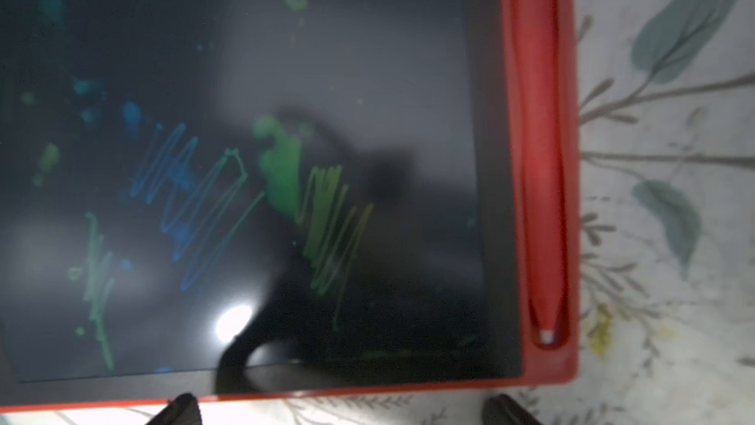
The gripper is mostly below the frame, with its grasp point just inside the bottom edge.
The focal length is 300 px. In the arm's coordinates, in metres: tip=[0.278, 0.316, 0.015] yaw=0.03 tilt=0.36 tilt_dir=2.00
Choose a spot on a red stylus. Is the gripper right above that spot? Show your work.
Red stylus: at (540, 163)
Going straight down, the gripper lands at: (350, 402)
Gap right in the picture ≈ 0.050 m
Gap up in the picture ≈ 0.072 m
Picture right, in the arm's axes = (cos(yaw), sin(yaw)) = (cos(0.03), sin(0.03)) = (1.000, 0.030)
Picture up, in the arm's axes = (-sin(yaw), cos(yaw)) = (-0.030, 1.000)
Move = gap right * picture right + gap up * picture up = 0.050 * (1.000, 0.030) + 0.072 * (-0.030, 1.000) = (0.048, 0.073) m
New position = tip + move = (0.278, 0.316) + (0.048, 0.073) = (0.326, 0.389) m
Distance to move = sqrt(0.048^2 + 0.073^2) = 0.087 m
Lined up (within 0.02 m)? 0.087 >= 0.02, so no
